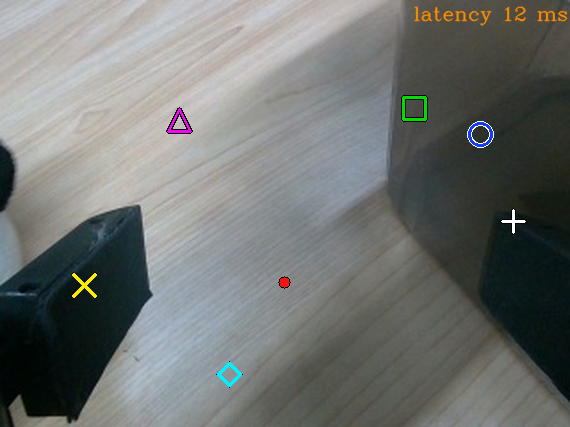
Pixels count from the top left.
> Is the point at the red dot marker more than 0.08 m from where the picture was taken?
yes
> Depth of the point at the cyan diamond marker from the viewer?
about 0.145 m
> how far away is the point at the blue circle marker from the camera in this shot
about 0.090 m
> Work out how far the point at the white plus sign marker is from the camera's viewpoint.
about 0.083 m
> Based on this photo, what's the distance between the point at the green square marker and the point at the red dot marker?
about 0.085 m
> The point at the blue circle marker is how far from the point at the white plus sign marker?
about 0.022 m
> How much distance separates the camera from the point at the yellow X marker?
about 0.071 m
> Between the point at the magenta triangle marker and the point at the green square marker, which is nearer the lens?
the point at the green square marker
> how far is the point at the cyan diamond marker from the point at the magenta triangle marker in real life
about 0.129 m
